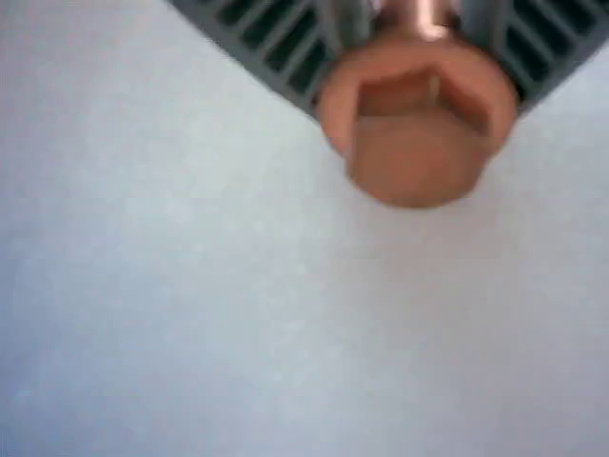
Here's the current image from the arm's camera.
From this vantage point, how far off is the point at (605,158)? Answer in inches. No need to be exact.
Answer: 5 inches
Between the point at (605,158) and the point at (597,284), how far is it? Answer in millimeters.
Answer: 48 millimeters
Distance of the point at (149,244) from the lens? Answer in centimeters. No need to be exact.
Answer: 14 centimeters
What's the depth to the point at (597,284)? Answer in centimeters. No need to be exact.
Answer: 15 centimeters
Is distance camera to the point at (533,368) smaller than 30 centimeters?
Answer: yep
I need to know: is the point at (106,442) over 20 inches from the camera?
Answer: nope
